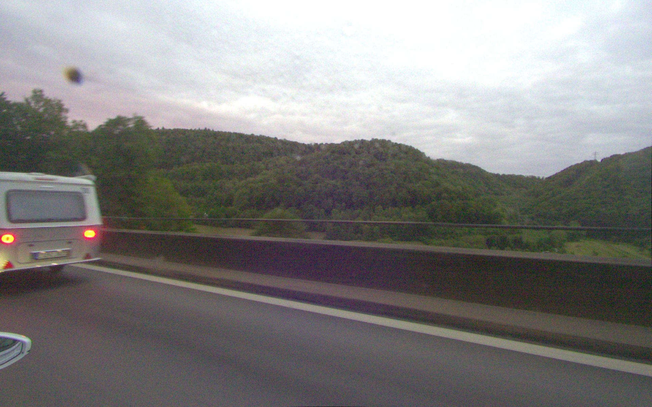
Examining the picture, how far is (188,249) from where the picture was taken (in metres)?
8.24

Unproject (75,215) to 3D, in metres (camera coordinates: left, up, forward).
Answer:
(4.72, -0.10, 6.29)

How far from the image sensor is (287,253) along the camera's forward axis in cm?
664

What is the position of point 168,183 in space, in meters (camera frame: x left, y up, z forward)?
(31.94, 5.16, 67.55)

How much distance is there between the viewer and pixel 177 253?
8.48 meters

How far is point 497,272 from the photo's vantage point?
4644 mm

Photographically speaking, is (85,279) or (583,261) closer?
(583,261)

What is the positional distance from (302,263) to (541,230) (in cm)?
394

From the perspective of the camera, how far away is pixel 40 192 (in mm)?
4853

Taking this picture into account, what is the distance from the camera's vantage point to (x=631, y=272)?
3931mm

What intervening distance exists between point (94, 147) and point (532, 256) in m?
66.5

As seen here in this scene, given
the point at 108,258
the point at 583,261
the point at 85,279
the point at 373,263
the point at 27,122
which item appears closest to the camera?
the point at 583,261

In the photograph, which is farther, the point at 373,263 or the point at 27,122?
the point at 27,122

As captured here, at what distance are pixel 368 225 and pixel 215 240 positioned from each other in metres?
3.81

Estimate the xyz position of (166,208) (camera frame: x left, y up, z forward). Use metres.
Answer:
(34.01, 0.35, 70.86)

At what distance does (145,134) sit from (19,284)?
1989 inches

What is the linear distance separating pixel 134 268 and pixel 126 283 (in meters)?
1.49

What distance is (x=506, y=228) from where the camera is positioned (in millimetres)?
4764

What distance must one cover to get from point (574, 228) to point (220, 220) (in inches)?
270

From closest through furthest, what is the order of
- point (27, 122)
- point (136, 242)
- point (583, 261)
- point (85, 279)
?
point (583, 261) → point (85, 279) → point (136, 242) → point (27, 122)

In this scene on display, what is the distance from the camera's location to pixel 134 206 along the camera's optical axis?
5837cm

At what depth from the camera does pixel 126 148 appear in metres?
48.4

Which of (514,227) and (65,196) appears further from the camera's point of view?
(65,196)
